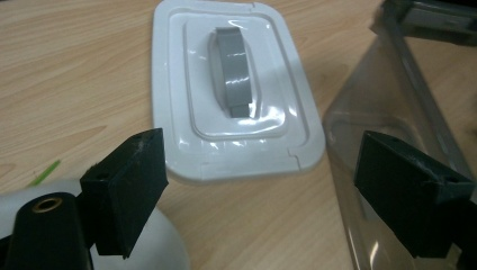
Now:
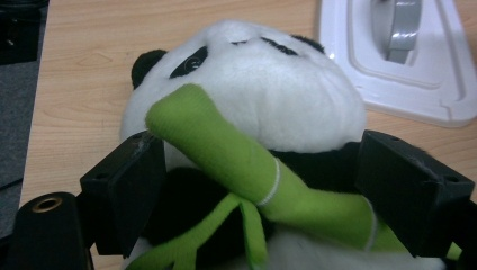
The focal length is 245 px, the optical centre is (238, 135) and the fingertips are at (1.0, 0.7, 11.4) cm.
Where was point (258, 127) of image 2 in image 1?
out of view
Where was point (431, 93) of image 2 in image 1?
[279, 143]
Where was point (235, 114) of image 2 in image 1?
out of view
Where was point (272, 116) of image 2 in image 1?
out of view
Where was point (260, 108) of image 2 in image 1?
out of view
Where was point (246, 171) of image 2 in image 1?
out of view
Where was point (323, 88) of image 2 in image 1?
out of view
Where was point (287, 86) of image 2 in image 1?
out of view
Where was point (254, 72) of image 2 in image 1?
out of view
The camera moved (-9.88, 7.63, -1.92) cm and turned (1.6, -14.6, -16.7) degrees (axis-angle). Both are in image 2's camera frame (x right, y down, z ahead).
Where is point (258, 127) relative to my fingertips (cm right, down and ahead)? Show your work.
Same point in image 1: out of view, so can't triangulate
Depth ≈ 12.2 cm
Right of the camera = (x - centre x) * depth / focal length = (258 - 238) * 12.2 / 245 = 1.0 cm
Down from the camera = (y - centre y) * depth / focal length = (127 - 135) * 12.2 / 245 = -0.4 cm
From the fingertips = (right, down, depth) - fingertips = (1.0, -0.4, 12.2) - (1.0, 0.7, 11.4) = (0.0, -1.1, 0.8) cm
Between the fingers? maybe
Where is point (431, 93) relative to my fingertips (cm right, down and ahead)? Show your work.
Same point in image 1: (279, 143)
Lens distortion: small
Corrected for the turn = (279, 143) rotated by (-1.6, 14.6, 16.7) degrees = (341, 173)
Disparity in x = 341 - 431 = -90 px
Pixels from centre = 341 - 238 = 103 px
Depth = (focal length * move right - pixels from centre * move ahead) / disparity = (245 * (-9.88) - 103 * (-1.92)) / (-90) = (-2420.6 - (-197.76)) / (-90) = -2222.84 / (-90) = 24.7 cm
Right of the camera ≈ 19.7 cm
Down from the camera ≈ -4.2 cm
From the fingertips = (right, down, depth) - fingertips = (19.7, -4.2, 24.7) - (1.0, 0.7, 11.4) = (18.7, -4.9, 13.3) cm
Between the fingers? no
